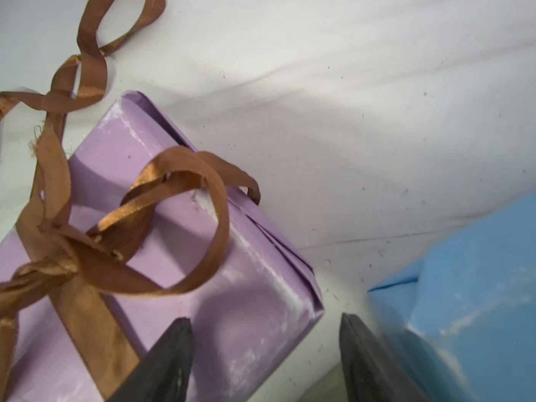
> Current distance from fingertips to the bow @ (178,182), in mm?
About 62 millimetres
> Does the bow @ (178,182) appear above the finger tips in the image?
Yes
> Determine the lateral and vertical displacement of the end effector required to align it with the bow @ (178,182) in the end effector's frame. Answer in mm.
Left: 35 millimetres and up: 43 millimetres
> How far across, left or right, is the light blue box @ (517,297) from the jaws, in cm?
Right: 7.2 centimetres
